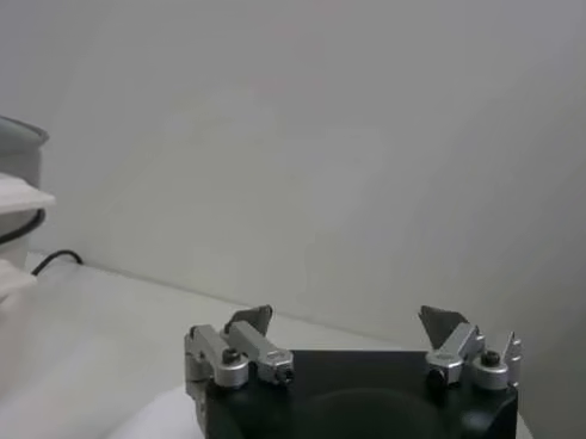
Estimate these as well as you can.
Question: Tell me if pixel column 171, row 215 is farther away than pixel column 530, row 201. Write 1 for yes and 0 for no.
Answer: 1

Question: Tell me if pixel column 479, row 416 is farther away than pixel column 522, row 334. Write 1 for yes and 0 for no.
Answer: 0

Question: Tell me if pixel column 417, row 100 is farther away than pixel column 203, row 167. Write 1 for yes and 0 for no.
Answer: 0

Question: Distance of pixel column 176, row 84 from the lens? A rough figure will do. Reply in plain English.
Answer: 56 cm from the camera.

